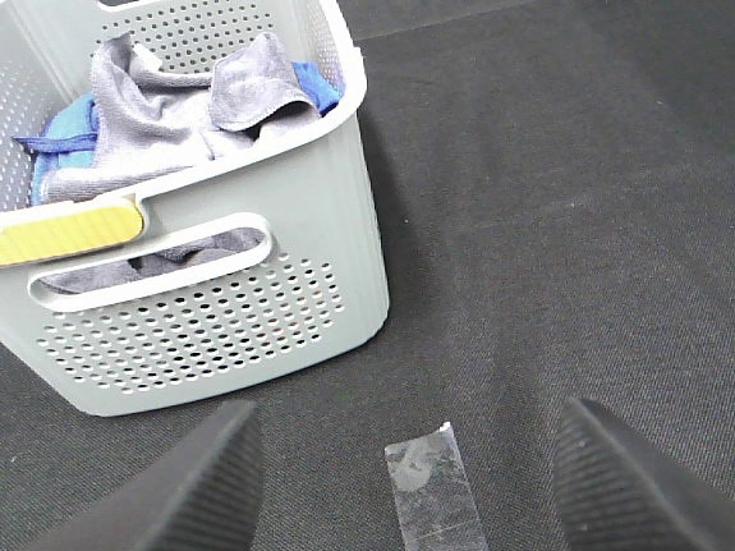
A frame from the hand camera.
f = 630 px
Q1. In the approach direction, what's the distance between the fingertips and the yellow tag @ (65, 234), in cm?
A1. The along-axis distance from the fingertips to the yellow tag @ (65, 234) works out to 17.9 centimetres.

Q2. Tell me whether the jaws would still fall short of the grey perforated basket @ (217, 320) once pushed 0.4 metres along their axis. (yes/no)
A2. No

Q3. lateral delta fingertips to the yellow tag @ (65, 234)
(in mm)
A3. Relative to the jaws, the side-to-side position of the yellow tag @ (65, 234) is 153 millimetres to the left.

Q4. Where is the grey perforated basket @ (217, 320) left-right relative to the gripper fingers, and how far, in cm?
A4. Measured sideways from the fingers, the position of the grey perforated basket @ (217, 320) is 10.6 centimetres to the left.

